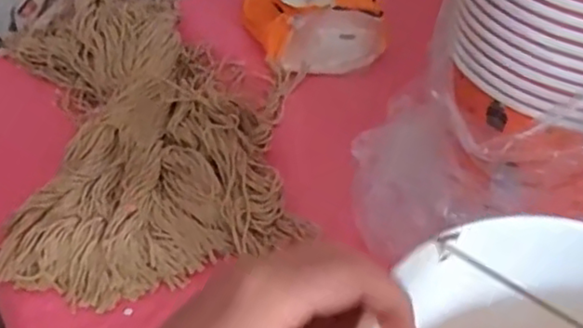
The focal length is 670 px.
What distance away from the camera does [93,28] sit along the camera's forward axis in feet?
1.897

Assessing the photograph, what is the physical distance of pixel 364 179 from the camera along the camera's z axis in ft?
1.610

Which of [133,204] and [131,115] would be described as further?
[131,115]

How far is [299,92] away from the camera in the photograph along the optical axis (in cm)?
59.2

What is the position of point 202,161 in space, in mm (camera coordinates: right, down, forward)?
(-62, -2, 472)

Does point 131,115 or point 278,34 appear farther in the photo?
point 278,34

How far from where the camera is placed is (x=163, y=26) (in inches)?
22.98

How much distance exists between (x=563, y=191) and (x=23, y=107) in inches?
20.98

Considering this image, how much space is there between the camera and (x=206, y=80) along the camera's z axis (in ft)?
1.817

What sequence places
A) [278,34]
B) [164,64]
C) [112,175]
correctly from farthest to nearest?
[278,34] > [164,64] > [112,175]

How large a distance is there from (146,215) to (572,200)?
273 mm

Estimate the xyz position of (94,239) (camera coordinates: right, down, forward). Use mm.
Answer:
(-131, 50, 452)

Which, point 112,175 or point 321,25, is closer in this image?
point 112,175

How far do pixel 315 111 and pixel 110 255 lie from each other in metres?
0.213

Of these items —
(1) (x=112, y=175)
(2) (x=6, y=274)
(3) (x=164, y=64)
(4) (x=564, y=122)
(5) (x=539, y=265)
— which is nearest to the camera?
(5) (x=539, y=265)

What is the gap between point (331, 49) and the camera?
619 mm

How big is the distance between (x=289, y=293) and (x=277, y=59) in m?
0.410

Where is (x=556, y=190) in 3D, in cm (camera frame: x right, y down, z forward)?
(16.0, 1.6, 39.8)

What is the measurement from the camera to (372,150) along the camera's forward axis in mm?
513

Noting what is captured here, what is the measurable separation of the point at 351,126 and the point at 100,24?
23.2 centimetres

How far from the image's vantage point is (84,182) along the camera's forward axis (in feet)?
1.534

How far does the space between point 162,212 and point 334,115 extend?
0.176 m

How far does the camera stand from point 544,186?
1.302 ft
